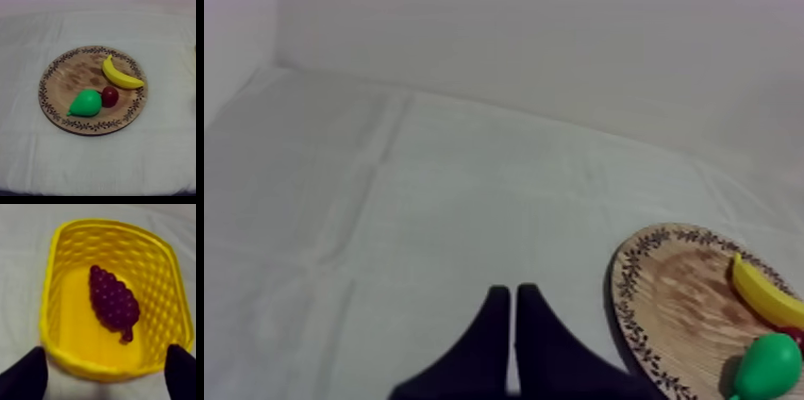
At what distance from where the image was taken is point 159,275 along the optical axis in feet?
1.208

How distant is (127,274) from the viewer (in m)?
0.416

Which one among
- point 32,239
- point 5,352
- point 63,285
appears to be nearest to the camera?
point 5,352

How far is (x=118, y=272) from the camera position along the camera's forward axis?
0.418 meters

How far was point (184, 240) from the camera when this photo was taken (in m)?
0.520

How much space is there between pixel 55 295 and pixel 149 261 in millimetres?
158

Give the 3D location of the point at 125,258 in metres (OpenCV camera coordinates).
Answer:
(0.046, -0.073, 0.397)

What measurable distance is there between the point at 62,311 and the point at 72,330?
0.035 m

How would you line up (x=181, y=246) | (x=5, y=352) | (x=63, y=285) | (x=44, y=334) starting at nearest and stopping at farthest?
(x=44, y=334) < (x=5, y=352) < (x=63, y=285) < (x=181, y=246)

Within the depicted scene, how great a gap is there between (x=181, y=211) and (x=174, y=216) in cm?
2.3

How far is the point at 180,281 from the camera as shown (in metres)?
0.321

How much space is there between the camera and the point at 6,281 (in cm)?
37.4

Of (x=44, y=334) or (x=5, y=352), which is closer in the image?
(x=44, y=334)

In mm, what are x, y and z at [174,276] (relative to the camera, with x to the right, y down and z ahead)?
(110, -37, 332)

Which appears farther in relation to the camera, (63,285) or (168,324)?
(63,285)

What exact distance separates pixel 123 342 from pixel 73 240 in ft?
0.561

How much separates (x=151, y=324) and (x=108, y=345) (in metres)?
0.073

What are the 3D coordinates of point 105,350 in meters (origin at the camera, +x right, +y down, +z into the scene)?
(0.011, 0.072, 0.350)

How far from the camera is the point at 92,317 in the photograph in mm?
372

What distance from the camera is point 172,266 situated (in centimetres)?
34.1

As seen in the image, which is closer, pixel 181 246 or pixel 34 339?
pixel 34 339

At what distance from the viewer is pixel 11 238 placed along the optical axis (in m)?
0.418

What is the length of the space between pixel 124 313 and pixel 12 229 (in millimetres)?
274
